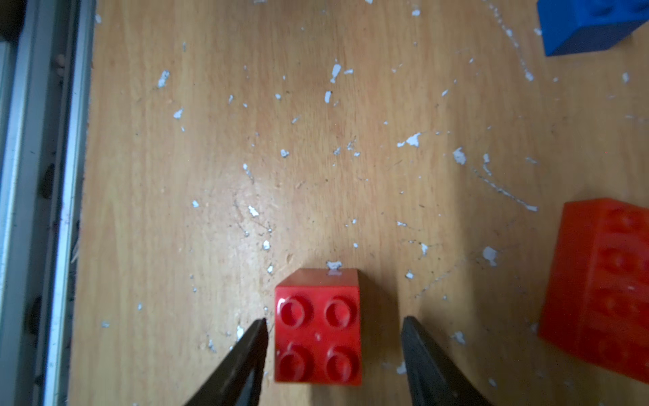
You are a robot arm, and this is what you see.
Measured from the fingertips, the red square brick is 0.017 metres away.
